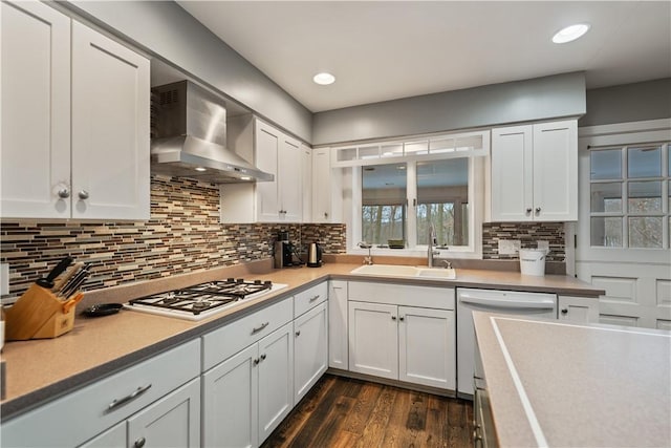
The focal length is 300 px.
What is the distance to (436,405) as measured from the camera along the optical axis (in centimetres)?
212

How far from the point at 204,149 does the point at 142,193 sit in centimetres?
43

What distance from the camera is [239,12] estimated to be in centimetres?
159

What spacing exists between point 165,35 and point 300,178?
4.82 feet

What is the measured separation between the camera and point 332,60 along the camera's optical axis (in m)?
2.05

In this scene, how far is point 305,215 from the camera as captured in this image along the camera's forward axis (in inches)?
110

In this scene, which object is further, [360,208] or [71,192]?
[360,208]

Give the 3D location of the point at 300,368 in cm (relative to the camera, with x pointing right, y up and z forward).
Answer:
(-24, -99, 202)

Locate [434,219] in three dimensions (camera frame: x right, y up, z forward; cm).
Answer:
(97, 4, 289)

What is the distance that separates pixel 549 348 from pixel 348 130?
7.73ft

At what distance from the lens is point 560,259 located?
8.04ft

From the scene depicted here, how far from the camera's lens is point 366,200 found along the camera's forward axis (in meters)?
3.18

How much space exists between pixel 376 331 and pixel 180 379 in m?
1.53

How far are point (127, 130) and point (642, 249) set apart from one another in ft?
11.5

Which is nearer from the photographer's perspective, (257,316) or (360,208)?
(257,316)

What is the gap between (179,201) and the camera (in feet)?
6.22

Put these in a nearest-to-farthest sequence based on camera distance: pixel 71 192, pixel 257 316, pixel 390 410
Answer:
pixel 71 192
pixel 257 316
pixel 390 410

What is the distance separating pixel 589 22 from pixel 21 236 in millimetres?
3003

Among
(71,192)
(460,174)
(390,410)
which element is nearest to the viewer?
(71,192)

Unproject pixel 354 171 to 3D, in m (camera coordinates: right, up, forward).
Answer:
(0.21, 0.56, 3.15)

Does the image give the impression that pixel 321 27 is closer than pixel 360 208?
Yes

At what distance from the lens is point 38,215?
1.02 m

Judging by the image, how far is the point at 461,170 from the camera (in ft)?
9.20
